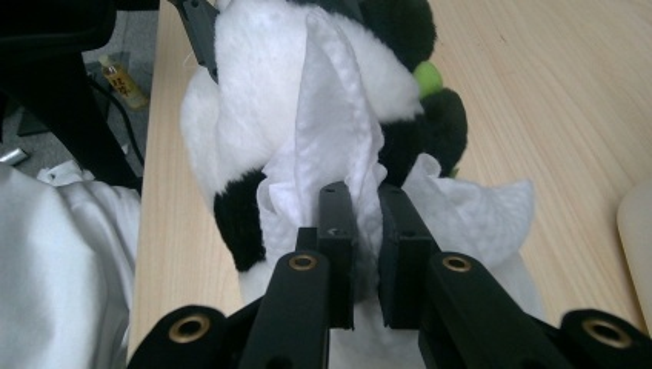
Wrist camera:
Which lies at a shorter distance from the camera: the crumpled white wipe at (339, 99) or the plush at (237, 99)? The crumpled white wipe
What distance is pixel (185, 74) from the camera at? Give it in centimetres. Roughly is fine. About 33 centimetres
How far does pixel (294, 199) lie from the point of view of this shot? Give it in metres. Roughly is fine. About 0.10 metres
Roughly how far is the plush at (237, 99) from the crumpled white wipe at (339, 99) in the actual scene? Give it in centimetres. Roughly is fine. About 5 centimetres
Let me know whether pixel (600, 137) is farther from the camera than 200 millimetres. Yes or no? Yes
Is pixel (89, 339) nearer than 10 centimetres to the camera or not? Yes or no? No
